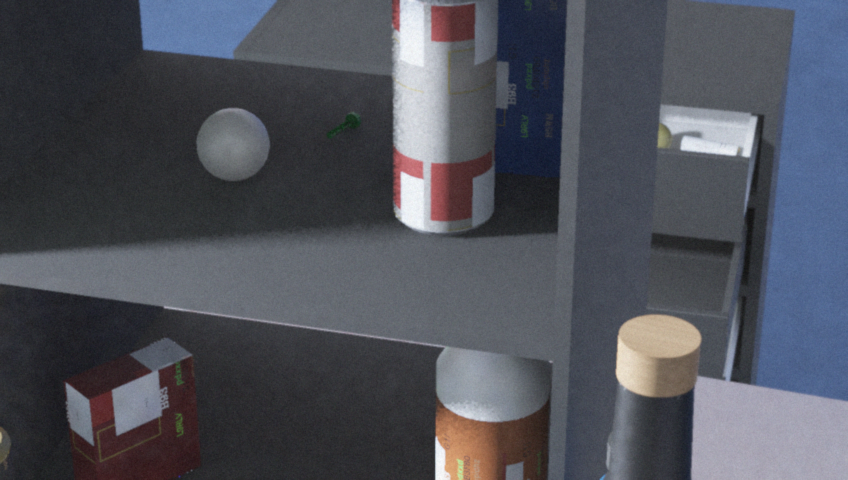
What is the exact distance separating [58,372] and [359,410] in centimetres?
18.9

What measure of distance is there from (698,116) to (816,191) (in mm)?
1026

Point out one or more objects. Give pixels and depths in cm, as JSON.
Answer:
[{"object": "bolt", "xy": [349, 122], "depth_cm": 105.1}, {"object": "box", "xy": [135, 416], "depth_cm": 103.9}]

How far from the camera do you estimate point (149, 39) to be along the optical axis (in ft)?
12.881

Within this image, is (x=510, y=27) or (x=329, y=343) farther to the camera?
(x=329, y=343)

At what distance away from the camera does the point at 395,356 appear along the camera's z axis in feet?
3.937

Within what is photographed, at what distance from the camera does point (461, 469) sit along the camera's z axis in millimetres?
990

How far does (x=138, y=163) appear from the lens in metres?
1.017

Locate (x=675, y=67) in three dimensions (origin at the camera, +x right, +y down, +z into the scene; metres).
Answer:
(0.306, -0.210, 2.194)

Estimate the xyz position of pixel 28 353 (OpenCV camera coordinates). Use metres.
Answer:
(-0.231, 0.066, 1.054)

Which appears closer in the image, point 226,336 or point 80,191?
point 80,191

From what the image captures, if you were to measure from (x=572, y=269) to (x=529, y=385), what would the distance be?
0.520ft

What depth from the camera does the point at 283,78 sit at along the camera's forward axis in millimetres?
1122

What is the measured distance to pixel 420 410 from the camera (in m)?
1.144

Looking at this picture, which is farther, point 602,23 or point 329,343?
point 329,343

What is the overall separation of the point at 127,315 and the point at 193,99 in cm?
17.7

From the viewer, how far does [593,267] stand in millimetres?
887

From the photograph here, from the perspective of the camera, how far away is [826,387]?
2719 millimetres
